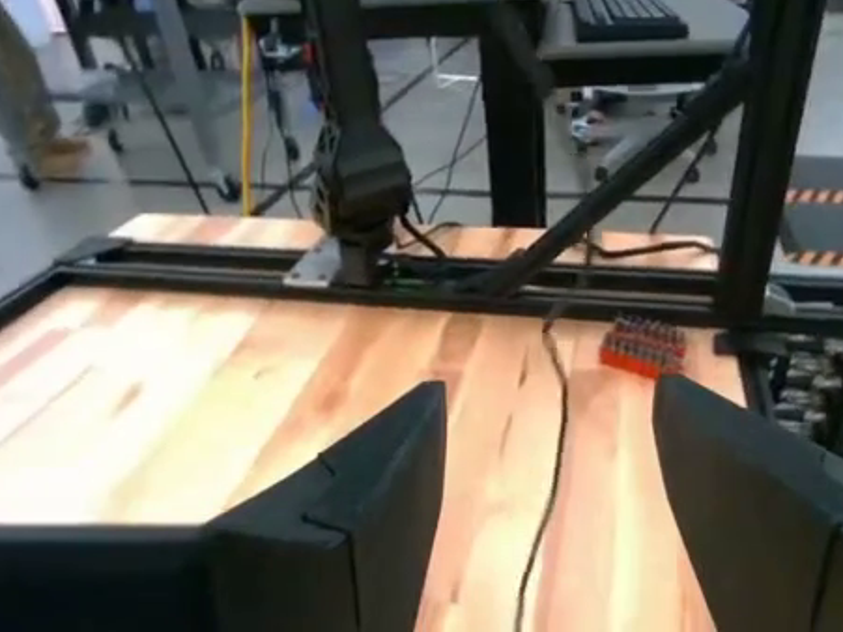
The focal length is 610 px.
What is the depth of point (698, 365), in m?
0.52
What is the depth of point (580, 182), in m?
2.57
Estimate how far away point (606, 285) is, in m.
0.61
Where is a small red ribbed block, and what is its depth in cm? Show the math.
Pixel: (643, 346)
Opposite edges: (606, 338), (682, 357)
Size in the image = sqrt((682 - 606)^2 + (357 - 338)^2) = 78 px
Physical size ≈ 6.6 cm
Distance = focal length * physical size / size in the image = 610 * 6.6 / 78 = 51.6 cm
